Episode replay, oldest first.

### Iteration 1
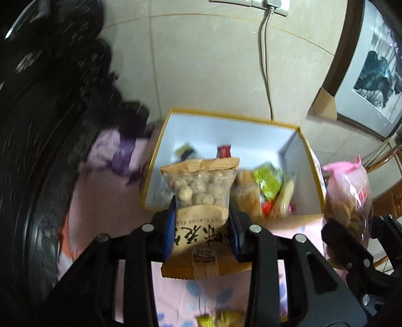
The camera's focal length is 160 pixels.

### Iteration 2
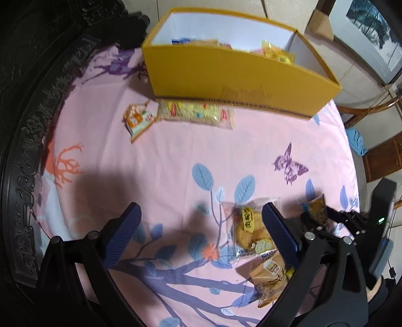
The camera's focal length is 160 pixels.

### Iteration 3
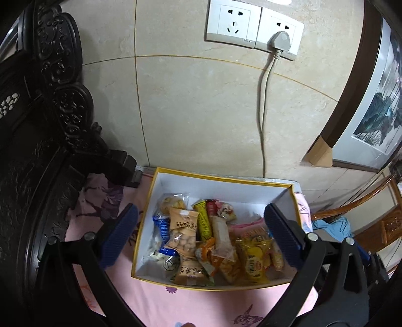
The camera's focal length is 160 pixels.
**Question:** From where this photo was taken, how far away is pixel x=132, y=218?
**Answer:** 10.1 centimetres.

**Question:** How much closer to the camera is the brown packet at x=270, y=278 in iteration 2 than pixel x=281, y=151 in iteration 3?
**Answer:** 24.5 centimetres.

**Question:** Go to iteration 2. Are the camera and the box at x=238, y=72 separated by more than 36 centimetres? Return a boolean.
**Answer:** False

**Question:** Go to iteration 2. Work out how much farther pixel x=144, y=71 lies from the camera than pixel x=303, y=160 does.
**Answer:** 5.1 centimetres.

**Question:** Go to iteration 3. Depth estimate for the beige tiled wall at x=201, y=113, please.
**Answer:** 32.1 centimetres.

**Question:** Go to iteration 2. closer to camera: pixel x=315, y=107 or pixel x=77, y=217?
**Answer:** Pixel x=77, y=217.

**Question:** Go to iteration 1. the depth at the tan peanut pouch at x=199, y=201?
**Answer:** 10.3 centimetres.

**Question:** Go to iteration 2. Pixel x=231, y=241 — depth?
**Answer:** 19.2 centimetres.

